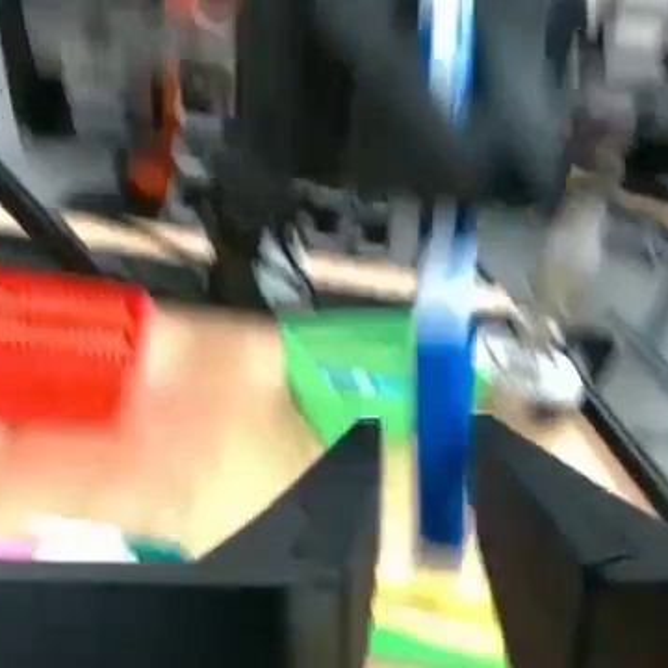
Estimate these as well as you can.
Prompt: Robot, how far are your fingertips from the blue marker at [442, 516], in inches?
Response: 0.6

